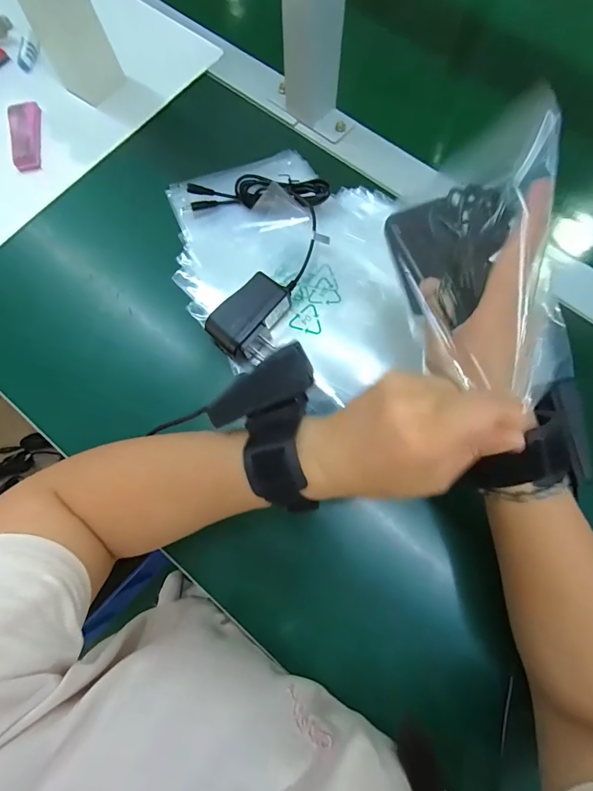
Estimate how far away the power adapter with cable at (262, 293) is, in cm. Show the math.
Opposite edges: (250, 174), (250, 361)
Physical span ≈ 17.6 cm
Span in the image = 361 − 174 = 187 px
Focal length ≈ 380 px
Depth = focal length × physical span / span in the image = 380 × 17.6 / 187 = 35.8 cm
